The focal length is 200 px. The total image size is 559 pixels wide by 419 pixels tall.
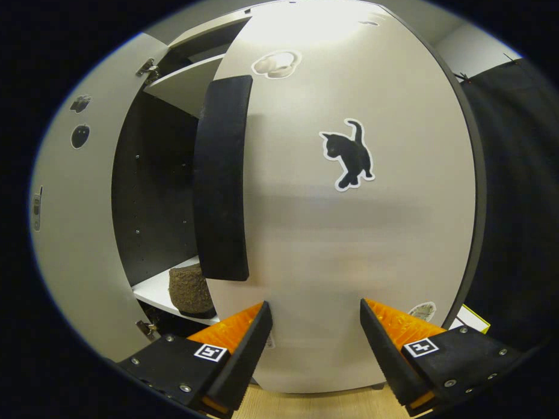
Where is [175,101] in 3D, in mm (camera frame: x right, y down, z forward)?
(-281, -308, 361)

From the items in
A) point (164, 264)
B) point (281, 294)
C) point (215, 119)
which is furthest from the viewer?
point (164, 264)

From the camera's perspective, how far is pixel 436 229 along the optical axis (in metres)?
0.12

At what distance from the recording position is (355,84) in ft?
0.39

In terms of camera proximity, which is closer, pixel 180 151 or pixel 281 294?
pixel 281 294

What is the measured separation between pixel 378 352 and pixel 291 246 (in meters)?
0.10

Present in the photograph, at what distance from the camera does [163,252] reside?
0.40 m

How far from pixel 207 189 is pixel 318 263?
96mm

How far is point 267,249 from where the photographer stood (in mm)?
139

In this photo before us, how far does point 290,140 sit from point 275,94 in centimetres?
5.0

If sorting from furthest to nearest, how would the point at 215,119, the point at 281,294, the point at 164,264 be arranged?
the point at 164,264
the point at 281,294
the point at 215,119

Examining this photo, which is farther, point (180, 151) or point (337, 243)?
point (180, 151)

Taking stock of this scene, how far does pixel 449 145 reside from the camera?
10.9 centimetres

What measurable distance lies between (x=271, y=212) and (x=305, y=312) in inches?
3.94

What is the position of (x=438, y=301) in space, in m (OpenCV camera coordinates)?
(0.154, 0.107, 0.121)

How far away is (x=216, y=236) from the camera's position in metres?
0.11

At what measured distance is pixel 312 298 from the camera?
13.8cm

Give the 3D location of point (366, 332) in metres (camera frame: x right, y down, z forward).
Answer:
(0.062, 0.108, 0.108)

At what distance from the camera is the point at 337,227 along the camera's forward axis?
0.429 feet

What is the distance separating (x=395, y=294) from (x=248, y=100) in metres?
0.20

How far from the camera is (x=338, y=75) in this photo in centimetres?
11.9

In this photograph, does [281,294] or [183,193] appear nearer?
[281,294]

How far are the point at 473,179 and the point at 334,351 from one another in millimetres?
240
